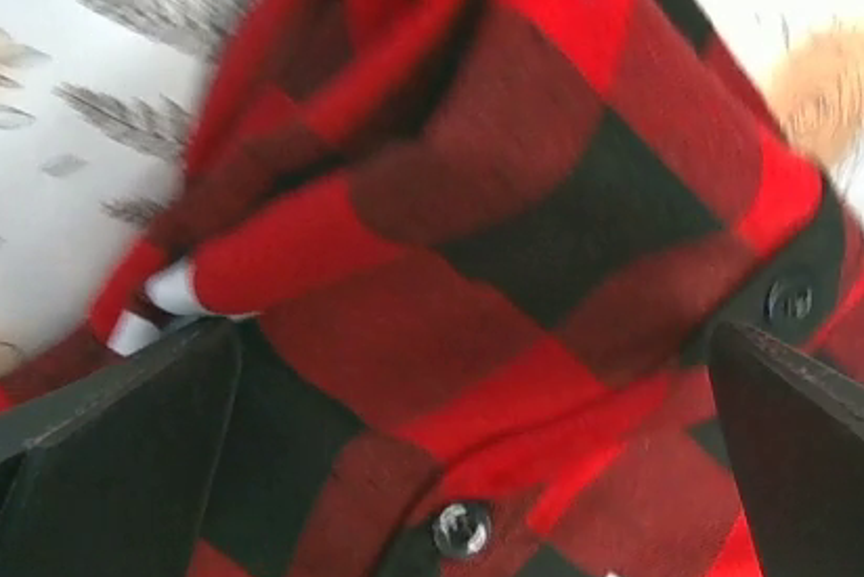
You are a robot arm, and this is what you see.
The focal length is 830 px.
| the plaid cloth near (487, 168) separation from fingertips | 4 cm |
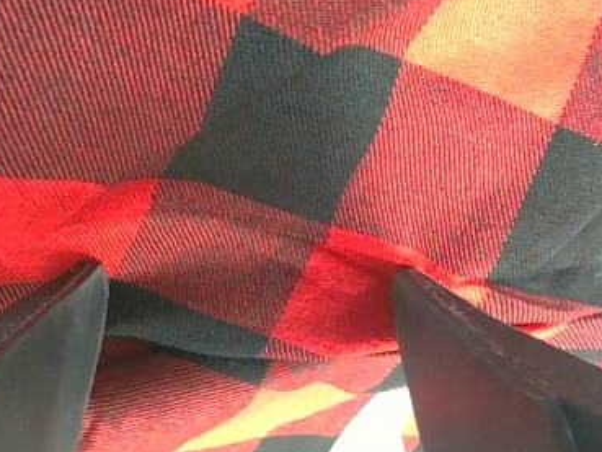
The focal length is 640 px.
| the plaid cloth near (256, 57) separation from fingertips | 6 cm |
